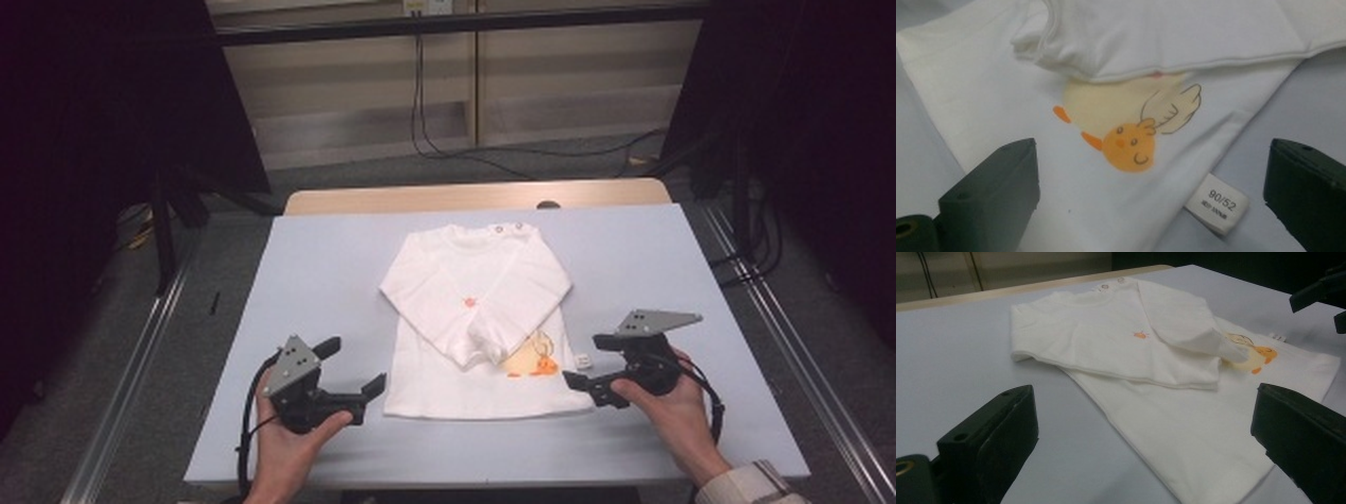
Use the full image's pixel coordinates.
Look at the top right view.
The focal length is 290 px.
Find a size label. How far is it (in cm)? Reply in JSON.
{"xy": [1216, 209], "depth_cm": 13.5}
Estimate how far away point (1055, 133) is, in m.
0.175
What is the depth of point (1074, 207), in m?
0.146
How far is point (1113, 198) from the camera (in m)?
0.146
